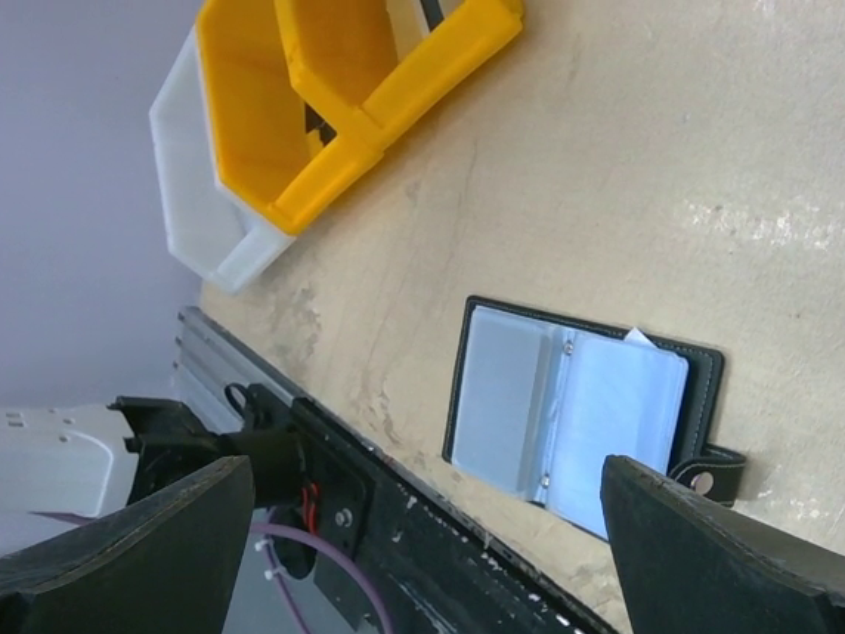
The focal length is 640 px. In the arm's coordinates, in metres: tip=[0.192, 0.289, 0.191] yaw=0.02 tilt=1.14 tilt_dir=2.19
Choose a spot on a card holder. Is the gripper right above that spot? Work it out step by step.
Card holder: pixel (531, 417)
Going straight down, the gripper lands at: (763, 437)
Gap right in the image ≈ -0.114 m
Gap up in the image ≈ 0.004 m
Image right, in the arm's axes = (cos(yaw), sin(yaw)) = (cos(0.02), sin(0.02)) = (1.000, 0.020)
Image up, in the arm's axes = (-sin(yaw), cos(yaw)) = (-0.020, 1.000)
Move = gap right * image right + gap up * image up = -0.114 * (1.000, 0.020) + 0.004 * (-0.020, 1.000) = (-0.114, 0.002) m
New position = tip + move = (0.192, 0.289) + (-0.114, 0.002) = (0.078, 0.291) m
Distance to move = sqrt((-0.114)^2 + 0.002^2) = 0.114 m
Lined up (within 0.02 m)? 0.114 >= 0.02, so no
